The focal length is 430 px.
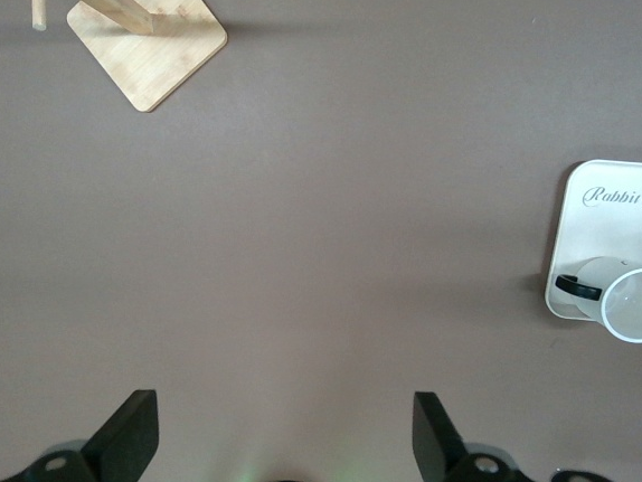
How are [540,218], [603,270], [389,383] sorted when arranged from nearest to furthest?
[603,270] < [540,218] < [389,383]

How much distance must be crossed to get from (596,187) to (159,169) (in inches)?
23.65

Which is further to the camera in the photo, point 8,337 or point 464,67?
point 8,337

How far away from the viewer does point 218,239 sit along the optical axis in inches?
24.65

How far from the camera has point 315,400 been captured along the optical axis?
664mm

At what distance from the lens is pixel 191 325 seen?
25.65 inches

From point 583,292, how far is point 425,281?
195 millimetres

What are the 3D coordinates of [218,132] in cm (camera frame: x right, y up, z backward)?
(-14.2, 15.0, -60.0)

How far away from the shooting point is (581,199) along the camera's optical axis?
59.1 centimetres

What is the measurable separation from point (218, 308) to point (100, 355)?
211 mm

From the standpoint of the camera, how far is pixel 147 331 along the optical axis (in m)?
0.657

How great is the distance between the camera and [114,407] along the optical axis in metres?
0.683

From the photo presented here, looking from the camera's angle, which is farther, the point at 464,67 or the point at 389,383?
the point at 389,383

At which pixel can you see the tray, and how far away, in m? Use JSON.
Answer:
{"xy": [614, 230], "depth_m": 0.597}

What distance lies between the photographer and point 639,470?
66.0cm

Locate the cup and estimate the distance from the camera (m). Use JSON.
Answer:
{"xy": [635, 305], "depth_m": 0.592}

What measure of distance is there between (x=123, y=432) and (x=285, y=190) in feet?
1.655

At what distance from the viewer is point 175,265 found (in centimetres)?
63.6

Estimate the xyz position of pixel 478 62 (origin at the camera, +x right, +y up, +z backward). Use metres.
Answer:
(0.203, 0.232, -0.569)
